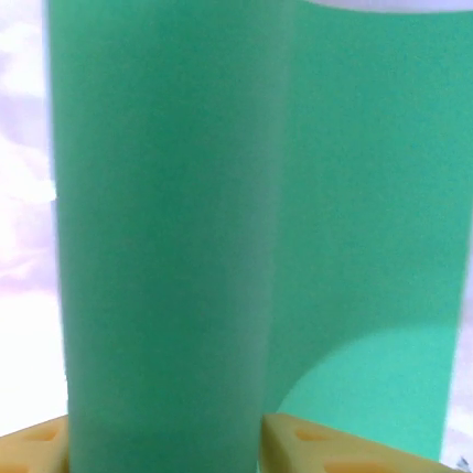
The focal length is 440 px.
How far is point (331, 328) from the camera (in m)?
0.116
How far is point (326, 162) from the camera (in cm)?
10.5
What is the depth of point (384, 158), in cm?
10.3
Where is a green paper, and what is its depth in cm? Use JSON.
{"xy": [388, 96], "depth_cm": 9.9}
